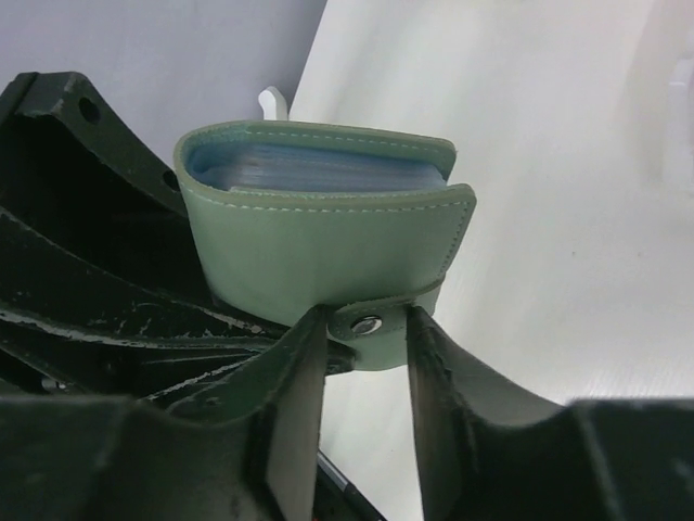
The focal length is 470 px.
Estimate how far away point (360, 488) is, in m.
0.43
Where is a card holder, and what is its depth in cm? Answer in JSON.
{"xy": [330, 217], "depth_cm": 10.7}
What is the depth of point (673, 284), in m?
0.29
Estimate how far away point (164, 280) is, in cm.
15.1
